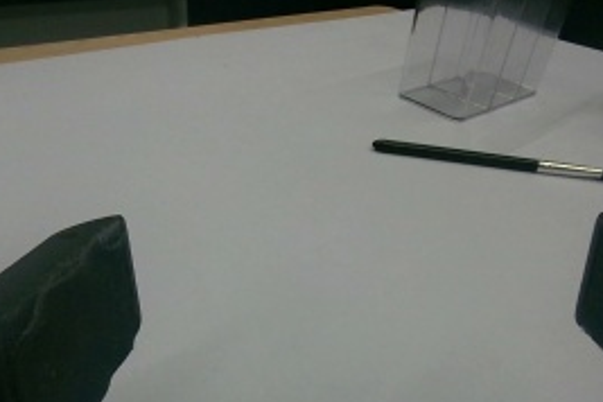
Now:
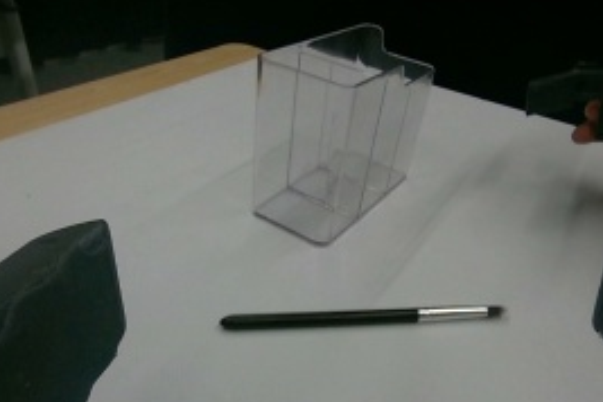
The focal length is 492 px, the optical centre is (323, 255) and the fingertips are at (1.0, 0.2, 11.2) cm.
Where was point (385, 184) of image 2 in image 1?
[514, 93]
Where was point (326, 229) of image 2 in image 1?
[462, 110]
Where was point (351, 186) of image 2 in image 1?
[483, 91]
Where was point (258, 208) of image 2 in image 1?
[404, 93]
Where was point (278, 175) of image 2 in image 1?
[423, 76]
